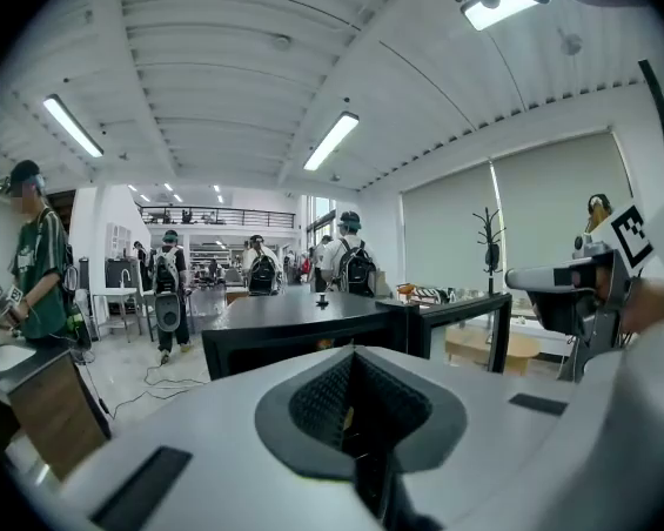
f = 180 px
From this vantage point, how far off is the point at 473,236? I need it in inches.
About 79.5 in
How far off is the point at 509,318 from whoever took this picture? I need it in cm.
About 36.0 cm
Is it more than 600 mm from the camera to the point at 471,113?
Yes
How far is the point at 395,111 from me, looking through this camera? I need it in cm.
About 154.4 cm
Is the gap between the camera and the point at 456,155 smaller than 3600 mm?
Yes
